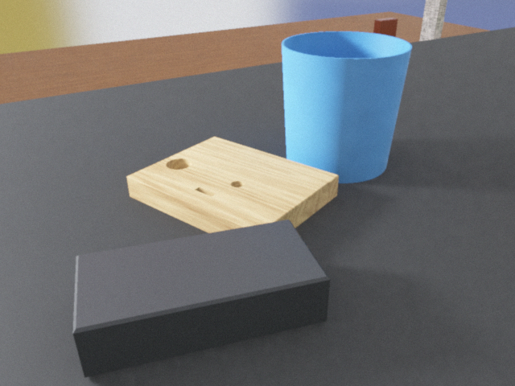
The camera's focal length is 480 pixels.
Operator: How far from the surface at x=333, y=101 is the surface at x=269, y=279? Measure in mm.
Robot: ~157 millimeters
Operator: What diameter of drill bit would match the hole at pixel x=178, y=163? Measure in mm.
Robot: ~19 millimeters
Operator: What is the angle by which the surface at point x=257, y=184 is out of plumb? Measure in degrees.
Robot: ~90°
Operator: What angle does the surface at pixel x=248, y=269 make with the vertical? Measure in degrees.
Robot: ~90°
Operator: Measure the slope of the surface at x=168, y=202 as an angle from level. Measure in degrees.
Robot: ~90°
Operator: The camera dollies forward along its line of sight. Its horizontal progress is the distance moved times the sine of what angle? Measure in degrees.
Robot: ~61°
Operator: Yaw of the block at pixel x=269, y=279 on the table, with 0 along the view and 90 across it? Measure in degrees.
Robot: ~73°
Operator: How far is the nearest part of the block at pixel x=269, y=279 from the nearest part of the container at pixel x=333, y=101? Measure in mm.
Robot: ~101 millimeters
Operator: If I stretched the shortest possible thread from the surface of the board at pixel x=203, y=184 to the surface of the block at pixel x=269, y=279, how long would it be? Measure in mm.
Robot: ~8 millimeters
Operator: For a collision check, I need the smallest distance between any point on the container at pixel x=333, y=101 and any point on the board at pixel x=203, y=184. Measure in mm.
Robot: ~10 millimeters
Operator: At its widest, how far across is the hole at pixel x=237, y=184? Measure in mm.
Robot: ~9 millimeters
